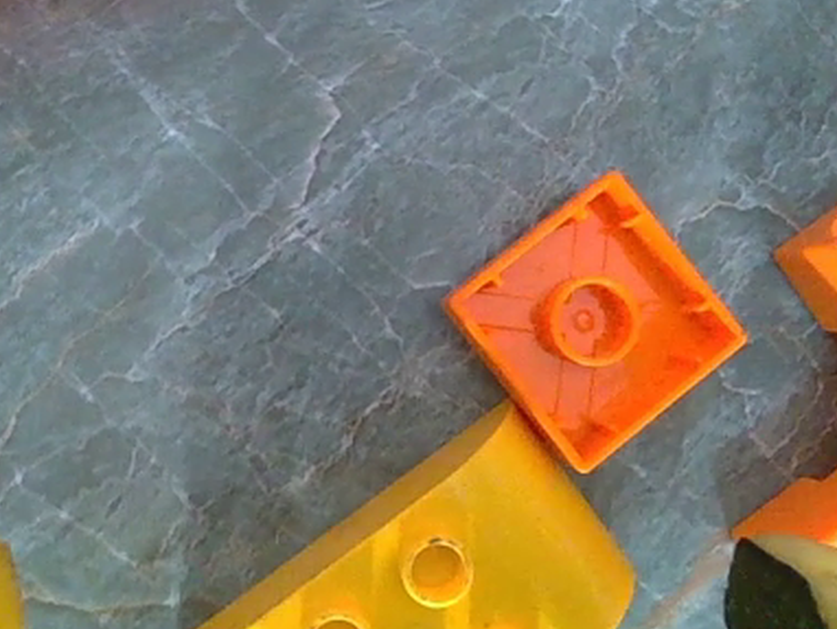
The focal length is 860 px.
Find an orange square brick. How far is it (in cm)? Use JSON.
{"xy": [592, 318], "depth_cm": 13.0}
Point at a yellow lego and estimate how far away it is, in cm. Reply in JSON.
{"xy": [461, 597], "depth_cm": 11.0}
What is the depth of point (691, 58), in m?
0.14
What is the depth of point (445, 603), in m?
0.11
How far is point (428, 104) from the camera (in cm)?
13.9
